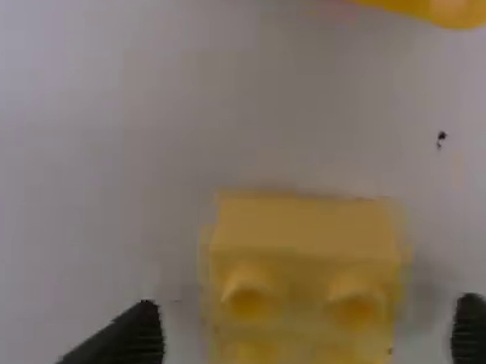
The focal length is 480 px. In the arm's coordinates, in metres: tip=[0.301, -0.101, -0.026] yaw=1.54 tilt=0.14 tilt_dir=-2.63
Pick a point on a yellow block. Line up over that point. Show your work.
Yellow block: pixel (303, 311)
Going straight down, the gripper lands at: (309, 323)
Offset right in the picture ~ 0.001 m
Offset up in the picture ~ 0.013 m
Picture right, in the arm's axes = (cos(yaw), sin(yaw)) = (cos(1.54), sin(1.54)) = (0.031, 1.000)
Picture up, in the arm's axes = (-sin(yaw), cos(yaw)) = (-1.000, 0.031)
Move = offset right * picture right + offset up * picture up = 0.001 * (0.031, 1.000) + 0.013 * (-1.000, 0.031) = (-0.013, 0.001) m
Goal = tip + move = (0.301, -0.101) + (-0.013, 0.001) = (0.288, -0.100) m
Distance to move = sqrt((-0.013)**2 + 0.001**2) = 0.013 m
Already lined up (within 0.02 m)? 0.013 < 0.02, so yes
